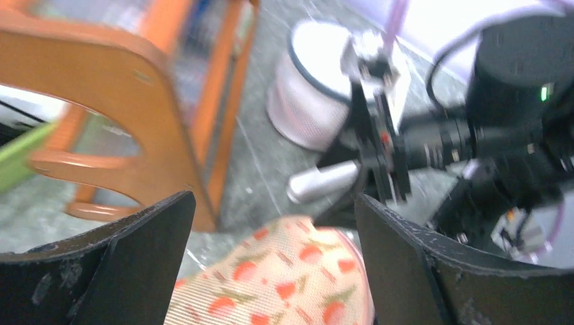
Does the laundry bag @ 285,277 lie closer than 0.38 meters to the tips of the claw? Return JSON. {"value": true}
